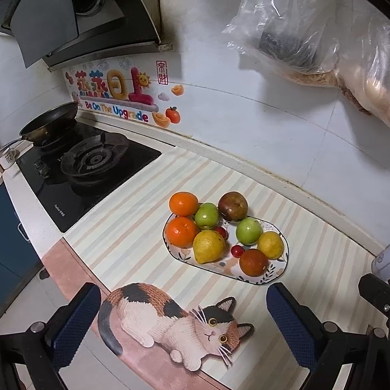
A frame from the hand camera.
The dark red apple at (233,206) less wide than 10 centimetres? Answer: Yes.
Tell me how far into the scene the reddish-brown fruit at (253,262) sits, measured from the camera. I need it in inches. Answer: ~13.7 inches.
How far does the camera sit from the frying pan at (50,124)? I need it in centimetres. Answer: ~60.1 centimetres.
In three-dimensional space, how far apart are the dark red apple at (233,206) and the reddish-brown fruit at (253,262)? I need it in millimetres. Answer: ~118 millimetres.
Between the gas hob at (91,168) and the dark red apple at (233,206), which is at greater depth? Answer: The gas hob.
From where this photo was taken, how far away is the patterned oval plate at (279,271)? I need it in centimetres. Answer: ~36.9 centimetres.
